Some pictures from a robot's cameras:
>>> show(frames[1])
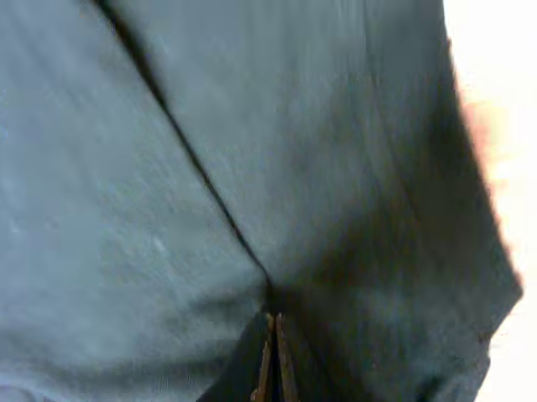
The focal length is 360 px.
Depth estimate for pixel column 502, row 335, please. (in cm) 10.9 cm
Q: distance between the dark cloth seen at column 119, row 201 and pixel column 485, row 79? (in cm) 11.2 cm
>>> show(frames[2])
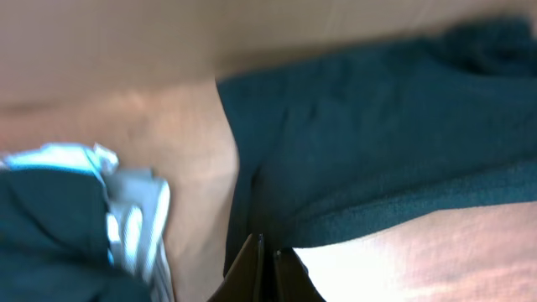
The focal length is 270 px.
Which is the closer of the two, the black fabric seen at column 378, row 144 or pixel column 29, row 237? pixel column 29, row 237
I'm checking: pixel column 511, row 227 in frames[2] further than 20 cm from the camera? yes
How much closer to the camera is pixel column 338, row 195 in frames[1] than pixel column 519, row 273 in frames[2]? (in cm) 28.1 cm
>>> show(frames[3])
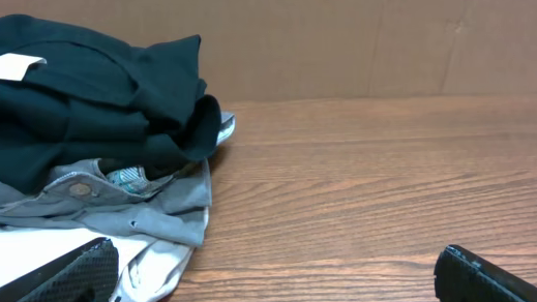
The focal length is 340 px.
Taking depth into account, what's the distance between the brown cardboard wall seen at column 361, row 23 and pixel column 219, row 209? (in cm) 39.3 cm
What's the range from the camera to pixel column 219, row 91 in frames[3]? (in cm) 60.4 cm
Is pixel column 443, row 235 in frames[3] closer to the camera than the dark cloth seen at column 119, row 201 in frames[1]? no
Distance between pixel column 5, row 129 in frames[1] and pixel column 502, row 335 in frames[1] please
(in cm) 16.7 cm
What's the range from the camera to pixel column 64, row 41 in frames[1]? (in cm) 10.4 cm
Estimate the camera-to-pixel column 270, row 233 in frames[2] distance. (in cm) 37.4 cm
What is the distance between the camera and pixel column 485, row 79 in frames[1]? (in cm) 9.5 cm
